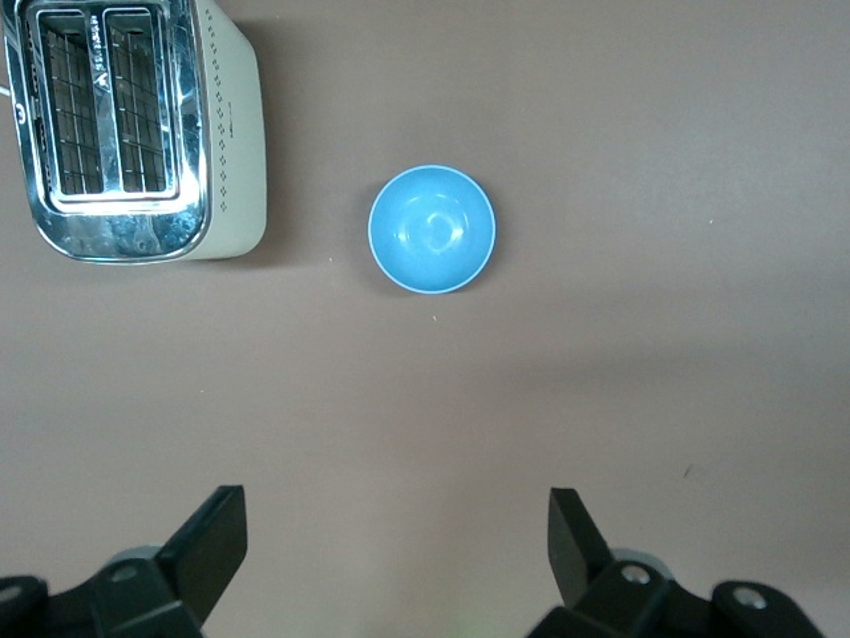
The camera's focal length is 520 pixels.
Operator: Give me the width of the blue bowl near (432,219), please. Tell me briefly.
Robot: The width across the blue bowl near (432,219) works out to 135 mm.
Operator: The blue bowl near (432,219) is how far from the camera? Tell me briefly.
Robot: The distance from the camera to the blue bowl near (432,219) is 567 mm.
